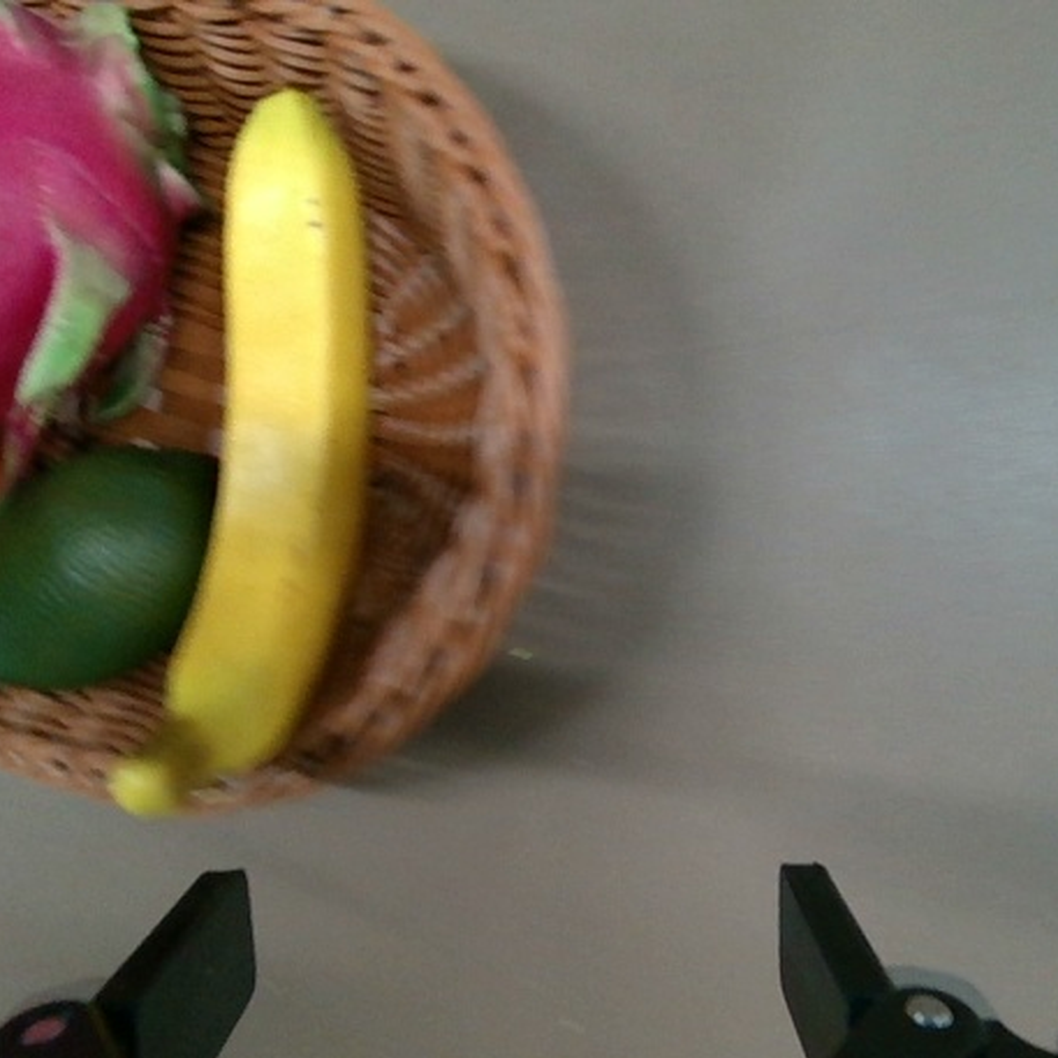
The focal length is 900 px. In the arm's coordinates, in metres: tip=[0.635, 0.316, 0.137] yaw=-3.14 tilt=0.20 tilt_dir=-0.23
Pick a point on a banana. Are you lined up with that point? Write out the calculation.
Banana: pixel (248, 660)
Spot straight below the gripper: (618, 707)
Offset right in the picture ≈ -0.091 m
Offset up in the picture ≈ 0.027 m
Picture right, in the arm's axes = (cos(yaw), sin(yaw)) = (cos(-3.14), sin(-3.14)) = (-1.000, -0.002)
Picture up, in the arm's axes = (-sin(yaw), cos(yaw)) = (0.002, -1.000)
Move = offset right * picture right + offset up * picture up = -0.091 * (-1.000, -0.002) + 0.027 * (0.002, -1.000) = (0.091, -0.027) m
Goal = tip + move = (0.635, 0.316) + (0.091, -0.027) = (0.726, 0.289) m
Distance to move = sqrt(0.091^2 + (-0.027)^2) = 0.095 m
Lined up (within 0.02 m)? 0.095 >= 0.02, so no
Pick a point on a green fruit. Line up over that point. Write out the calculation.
Green fruit: pixel (77, 596)
Spot straight below the gripper: (618, 707)
Offset right in the picture ≈ -0.142 m
Offset up in the picture ≈ 0.045 m
Picture right, in the arm's axes = (cos(yaw), sin(yaw)) = (cos(-3.14), sin(-3.14)) = (-1.000, -0.002)
Picture up, in the arm's axes = (-sin(yaw), cos(yaw)) = (0.002, -1.000)
Move = offset right * picture right + offset up * picture up = -0.142 * (-1.000, -0.002) + 0.045 * (0.002, -1.000) = (0.142, -0.045) m
Goal = tip + move = (0.635, 0.316) + (0.142, -0.045) = (0.777, 0.271) m
Distance to move = sqrt(0.142^2 + (-0.045)^2) = 0.149 m
Lined up already (within 0.02 m)? 0.149 >= 0.02, so no
